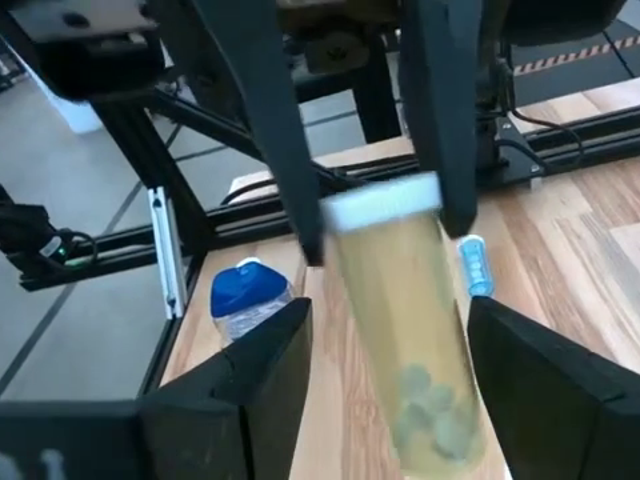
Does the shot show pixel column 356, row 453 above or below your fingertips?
Below
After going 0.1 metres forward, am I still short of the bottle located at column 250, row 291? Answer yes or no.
Yes
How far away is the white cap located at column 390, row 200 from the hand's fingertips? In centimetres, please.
Approx. 3.2 centimetres
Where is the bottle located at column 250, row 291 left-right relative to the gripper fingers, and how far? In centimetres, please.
9.6 centimetres left
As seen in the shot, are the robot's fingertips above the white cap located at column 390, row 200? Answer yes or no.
No
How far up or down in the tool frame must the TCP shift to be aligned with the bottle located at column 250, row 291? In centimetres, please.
10.9 centimetres down
